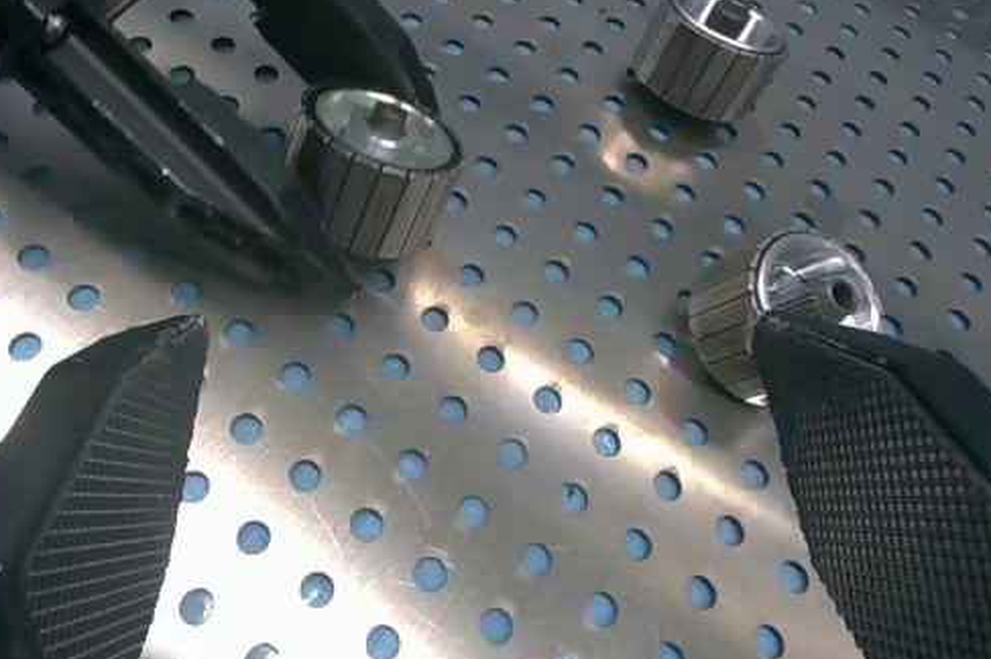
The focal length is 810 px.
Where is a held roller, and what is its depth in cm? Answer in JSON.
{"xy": [371, 167], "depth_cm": 18.0}
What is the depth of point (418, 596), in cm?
17.5
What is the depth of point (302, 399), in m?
0.192
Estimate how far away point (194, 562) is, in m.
0.168
